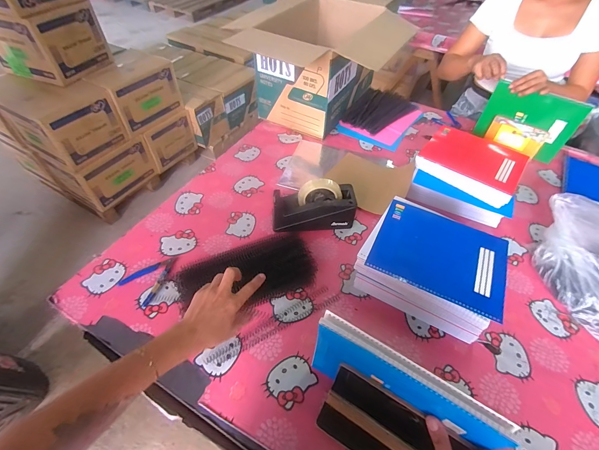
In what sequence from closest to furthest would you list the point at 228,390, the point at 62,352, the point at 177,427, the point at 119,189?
the point at 228,390 < the point at 177,427 < the point at 62,352 < the point at 119,189

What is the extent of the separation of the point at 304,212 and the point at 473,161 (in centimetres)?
50.1

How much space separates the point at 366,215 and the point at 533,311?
1.390ft

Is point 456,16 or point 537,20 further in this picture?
point 456,16

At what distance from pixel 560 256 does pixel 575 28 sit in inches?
31.47

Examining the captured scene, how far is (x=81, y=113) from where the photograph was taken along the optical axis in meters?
1.527

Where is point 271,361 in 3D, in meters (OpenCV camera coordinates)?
(-0.051, 0.254, 0.579)

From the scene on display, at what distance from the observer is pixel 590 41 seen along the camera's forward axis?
0.902 metres

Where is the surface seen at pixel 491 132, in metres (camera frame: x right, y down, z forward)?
(0.646, -0.312, 0.988)

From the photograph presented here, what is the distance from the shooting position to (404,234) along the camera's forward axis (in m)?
0.642

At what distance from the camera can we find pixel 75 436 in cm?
36.3

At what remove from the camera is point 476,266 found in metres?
0.587

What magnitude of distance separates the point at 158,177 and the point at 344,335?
6.933 feet

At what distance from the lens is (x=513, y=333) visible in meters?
0.621

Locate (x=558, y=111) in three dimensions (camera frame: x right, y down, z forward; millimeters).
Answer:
(770, -336, 865)

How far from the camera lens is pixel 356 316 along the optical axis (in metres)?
0.636

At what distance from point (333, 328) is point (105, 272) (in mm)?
559

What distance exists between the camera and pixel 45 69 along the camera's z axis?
1.597m

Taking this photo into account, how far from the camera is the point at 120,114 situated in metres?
1.723

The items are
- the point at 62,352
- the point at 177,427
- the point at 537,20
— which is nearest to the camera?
the point at 537,20

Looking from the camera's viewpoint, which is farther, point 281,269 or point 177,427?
point 177,427

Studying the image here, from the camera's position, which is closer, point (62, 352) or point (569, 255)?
point (569, 255)

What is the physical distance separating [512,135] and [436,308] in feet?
2.391
